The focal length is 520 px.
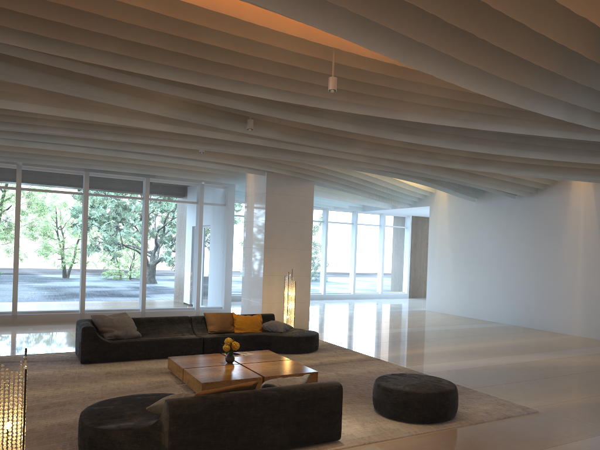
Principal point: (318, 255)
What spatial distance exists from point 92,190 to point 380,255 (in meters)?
12.1

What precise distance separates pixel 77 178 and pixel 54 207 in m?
0.84

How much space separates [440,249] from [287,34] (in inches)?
501

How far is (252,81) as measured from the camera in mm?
5465

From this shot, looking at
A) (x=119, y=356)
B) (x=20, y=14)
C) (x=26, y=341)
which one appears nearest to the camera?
(x=20, y=14)

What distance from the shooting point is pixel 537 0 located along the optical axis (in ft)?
14.2

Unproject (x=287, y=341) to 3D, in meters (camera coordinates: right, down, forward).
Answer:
(-0.54, 1.52, 9.12)

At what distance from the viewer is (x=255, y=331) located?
31.2ft

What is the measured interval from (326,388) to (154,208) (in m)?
9.57

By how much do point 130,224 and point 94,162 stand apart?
6.36 ft

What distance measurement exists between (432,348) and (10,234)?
9490 mm

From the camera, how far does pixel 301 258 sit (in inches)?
483

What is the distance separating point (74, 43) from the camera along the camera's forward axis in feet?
15.4

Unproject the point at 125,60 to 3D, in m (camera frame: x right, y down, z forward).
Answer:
(-1.83, -1.85, 4.94)

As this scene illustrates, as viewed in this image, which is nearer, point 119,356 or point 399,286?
point 119,356

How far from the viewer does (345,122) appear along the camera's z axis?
6.99 meters

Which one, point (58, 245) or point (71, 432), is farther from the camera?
point (58, 245)

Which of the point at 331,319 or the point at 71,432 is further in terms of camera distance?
the point at 331,319

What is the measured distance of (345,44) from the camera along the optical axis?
17.5 ft

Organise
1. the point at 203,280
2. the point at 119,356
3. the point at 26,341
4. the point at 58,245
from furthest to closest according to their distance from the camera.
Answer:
the point at 203,280
the point at 58,245
the point at 26,341
the point at 119,356

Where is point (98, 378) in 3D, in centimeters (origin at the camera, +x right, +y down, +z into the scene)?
(-297, 167, 703)

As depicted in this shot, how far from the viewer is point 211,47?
5066 millimetres

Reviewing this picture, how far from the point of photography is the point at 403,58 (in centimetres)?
452
